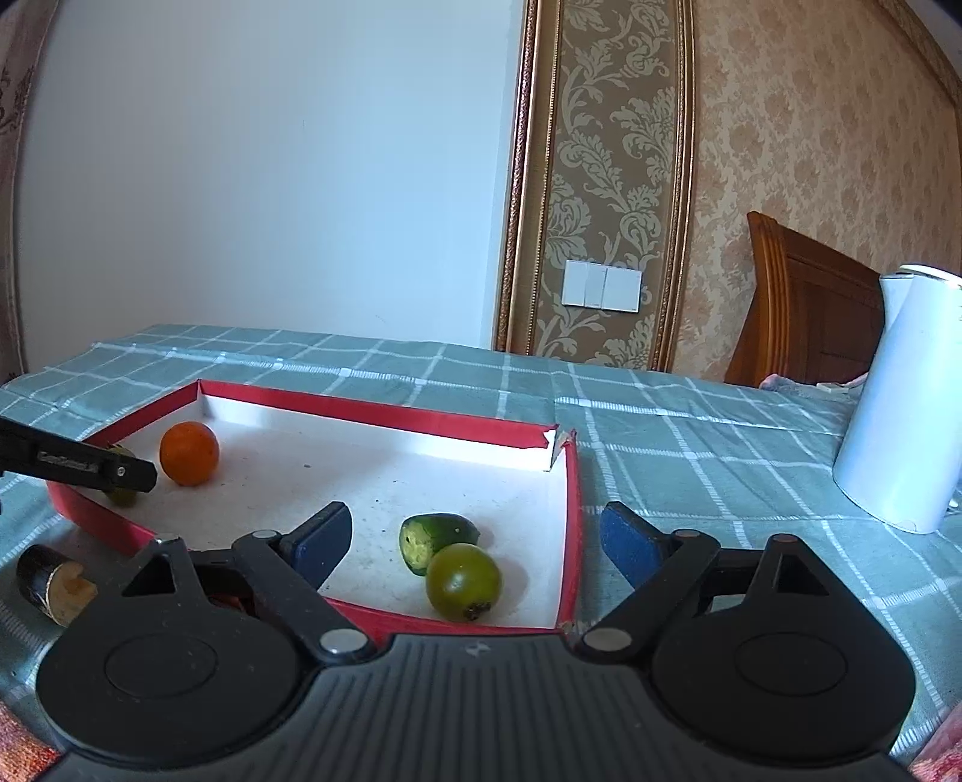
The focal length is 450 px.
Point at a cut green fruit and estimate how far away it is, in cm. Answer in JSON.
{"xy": [436, 536], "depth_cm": 21.0}
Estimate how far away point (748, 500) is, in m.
0.31
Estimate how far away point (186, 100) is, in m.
0.66
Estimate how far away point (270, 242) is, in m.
0.81
